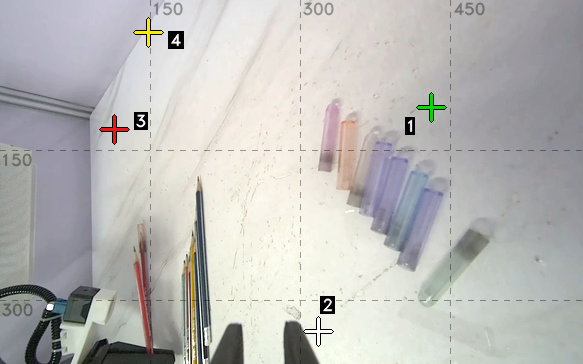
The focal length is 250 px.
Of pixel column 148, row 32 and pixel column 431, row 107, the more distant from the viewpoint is pixel column 148, row 32.
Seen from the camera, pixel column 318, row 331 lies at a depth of 20.2 centimetres.
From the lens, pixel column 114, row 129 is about 53.6 centimetres away.
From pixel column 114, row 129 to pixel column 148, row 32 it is 22.4 centimetres.
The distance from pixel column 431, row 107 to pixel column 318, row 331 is 16.8 centimetres.
